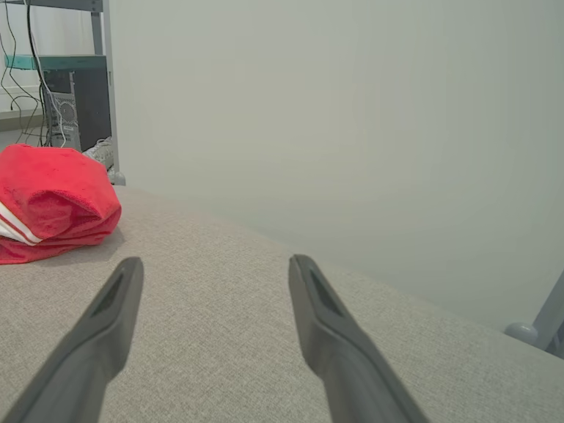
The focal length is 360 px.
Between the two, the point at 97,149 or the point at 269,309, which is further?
the point at 97,149

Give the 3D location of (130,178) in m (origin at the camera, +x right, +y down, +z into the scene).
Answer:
(-0.417, -0.094, 0.956)

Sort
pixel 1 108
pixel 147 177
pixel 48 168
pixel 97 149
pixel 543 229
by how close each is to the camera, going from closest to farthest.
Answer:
pixel 48 168 < pixel 543 229 < pixel 147 177 < pixel 97 149 < pixel 1 108

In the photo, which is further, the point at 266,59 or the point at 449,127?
the point at 266,59

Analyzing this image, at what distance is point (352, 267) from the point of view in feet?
2.304

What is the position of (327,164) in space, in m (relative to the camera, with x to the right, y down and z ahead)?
(0.076, -0.082, 0.676)

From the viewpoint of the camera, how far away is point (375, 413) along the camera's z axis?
6.2 centimetres

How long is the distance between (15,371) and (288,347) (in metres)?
0.187

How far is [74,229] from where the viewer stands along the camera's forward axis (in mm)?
312

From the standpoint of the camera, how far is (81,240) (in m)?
0.330

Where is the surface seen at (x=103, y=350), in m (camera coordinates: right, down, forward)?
(-0.037, 0.029, 0.069)

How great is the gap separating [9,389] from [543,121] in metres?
0.631

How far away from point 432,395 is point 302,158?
0.501 m

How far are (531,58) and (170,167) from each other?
68.5cm

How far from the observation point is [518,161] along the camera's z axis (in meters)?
0.544

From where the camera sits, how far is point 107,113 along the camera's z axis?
5.082ft

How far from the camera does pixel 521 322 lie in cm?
59.7

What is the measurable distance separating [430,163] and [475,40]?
0.167 metres

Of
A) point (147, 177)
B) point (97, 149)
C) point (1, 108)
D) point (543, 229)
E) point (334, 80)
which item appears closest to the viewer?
point (543, 229)

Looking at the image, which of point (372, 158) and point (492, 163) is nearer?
point (492, 163)

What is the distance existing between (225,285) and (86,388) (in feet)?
0.874

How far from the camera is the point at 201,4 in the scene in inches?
27.79

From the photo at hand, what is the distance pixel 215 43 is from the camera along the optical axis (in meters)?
0.716
